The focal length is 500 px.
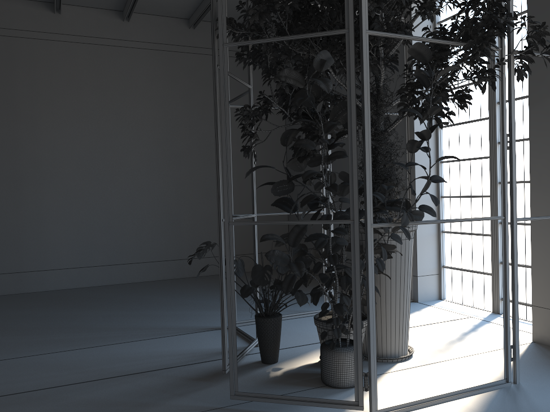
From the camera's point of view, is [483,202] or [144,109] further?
[144,109]

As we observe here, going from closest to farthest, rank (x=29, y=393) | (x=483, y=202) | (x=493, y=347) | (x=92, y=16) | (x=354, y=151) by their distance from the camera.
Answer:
(x=354, y=151), (x=29, y=393), (x=493, y=347), (x=483, y=202), (x=92, y=16)

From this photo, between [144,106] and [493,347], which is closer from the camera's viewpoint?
[493,347]

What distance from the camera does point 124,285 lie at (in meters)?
7.86

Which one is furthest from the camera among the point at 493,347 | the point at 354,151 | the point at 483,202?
the point at 483,202

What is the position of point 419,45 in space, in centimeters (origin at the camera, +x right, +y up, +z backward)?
(82, 91, -286)

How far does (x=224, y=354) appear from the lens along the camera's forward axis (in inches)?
141

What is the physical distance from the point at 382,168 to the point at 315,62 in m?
1.55

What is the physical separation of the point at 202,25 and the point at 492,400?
288 inches

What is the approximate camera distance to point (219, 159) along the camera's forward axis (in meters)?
3.56

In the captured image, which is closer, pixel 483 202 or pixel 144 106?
pixel 483 202

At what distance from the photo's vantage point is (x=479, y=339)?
442 centimetres

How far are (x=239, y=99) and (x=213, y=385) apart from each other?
20.1 feet

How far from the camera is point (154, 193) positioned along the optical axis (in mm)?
8185

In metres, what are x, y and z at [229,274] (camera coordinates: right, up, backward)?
(-0.28, -0.42, -3.11)

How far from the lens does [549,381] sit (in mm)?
3426

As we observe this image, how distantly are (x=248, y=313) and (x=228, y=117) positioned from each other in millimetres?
3146

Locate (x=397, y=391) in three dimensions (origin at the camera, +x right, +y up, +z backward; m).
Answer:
(0.81, -1.23, -3.33)

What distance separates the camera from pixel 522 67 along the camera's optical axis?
137 inches

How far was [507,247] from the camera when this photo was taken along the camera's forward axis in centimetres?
335

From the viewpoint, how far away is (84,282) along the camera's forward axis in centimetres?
775

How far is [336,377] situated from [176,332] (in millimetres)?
2098

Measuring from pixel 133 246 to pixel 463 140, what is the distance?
5.20m
